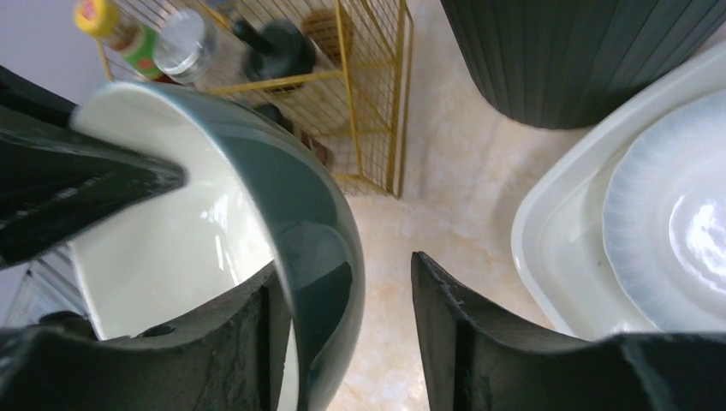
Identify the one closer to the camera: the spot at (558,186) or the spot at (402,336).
Measured from the camera, the closer of the spot at (558,186) and the spot at (402,336) is the spot at (558,186).
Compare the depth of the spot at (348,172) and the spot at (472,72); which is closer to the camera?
Measured from the camera, the closer of the spot at (348,172) and the spot at (472,72) is the spot at (472,72).
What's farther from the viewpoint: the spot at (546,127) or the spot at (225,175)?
Of the spot at (546,127) and the spot at (225,175), the camera is farther from the spot at (546,127).
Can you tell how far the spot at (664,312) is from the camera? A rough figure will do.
The spot at (664,312) has a depth from the camera of 10 in.
